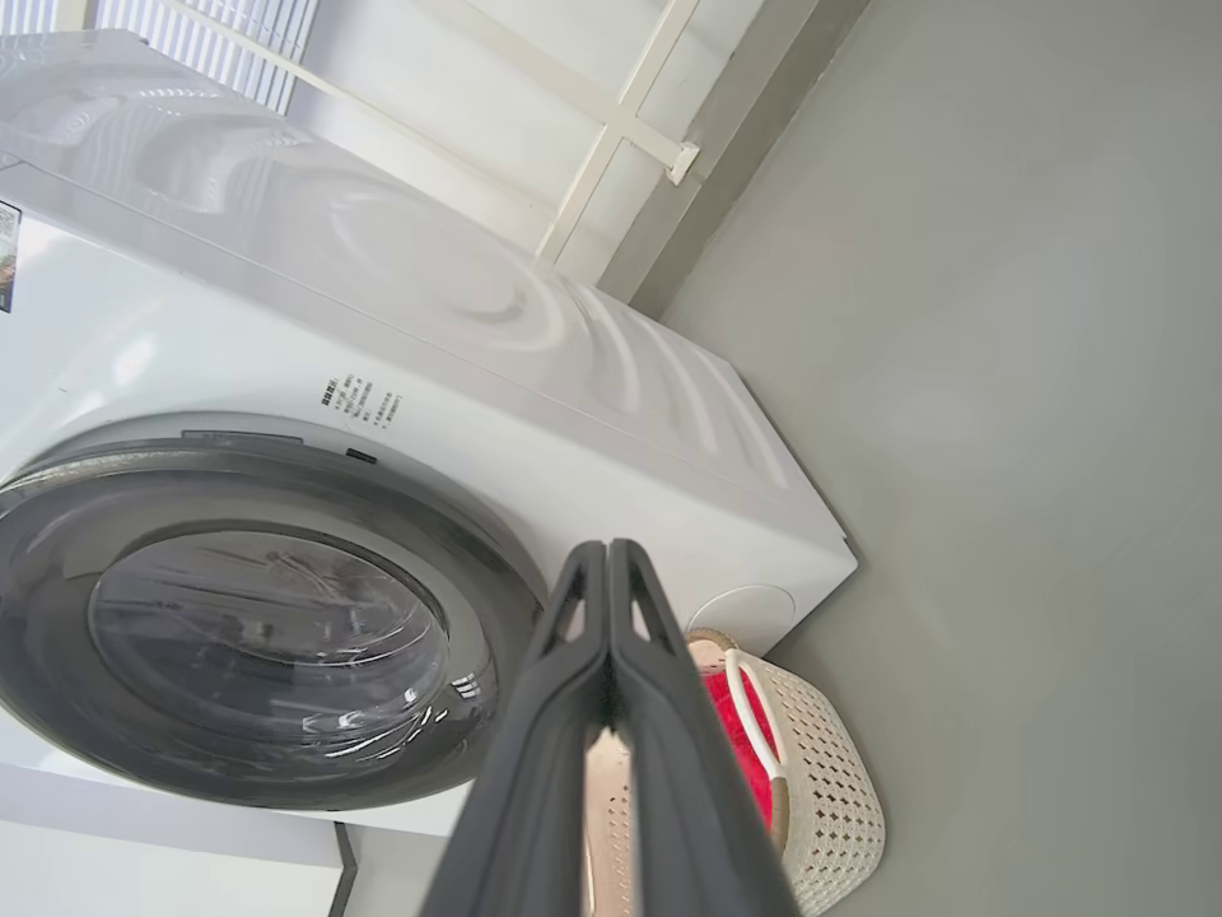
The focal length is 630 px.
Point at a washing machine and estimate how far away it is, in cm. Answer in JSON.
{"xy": [217, 428], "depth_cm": 41.2}
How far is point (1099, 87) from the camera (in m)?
0.524
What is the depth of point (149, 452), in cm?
39.7
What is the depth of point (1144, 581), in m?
0.392
